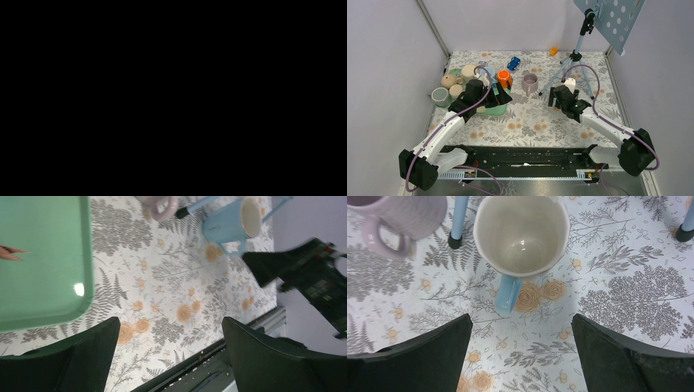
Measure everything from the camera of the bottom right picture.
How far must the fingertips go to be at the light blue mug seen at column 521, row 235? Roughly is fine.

From the fingertips, the distance to the light blue mug seen at column 521, row 235 comes to 15 centimetres.

